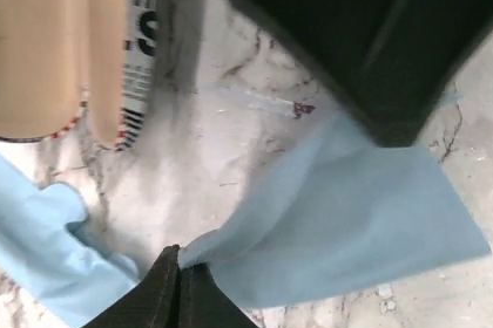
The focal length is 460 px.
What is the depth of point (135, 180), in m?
0.23
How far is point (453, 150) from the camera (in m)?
0.19
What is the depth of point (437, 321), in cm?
20.5
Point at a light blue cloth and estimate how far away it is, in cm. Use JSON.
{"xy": [32, 230], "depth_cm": 25.1}
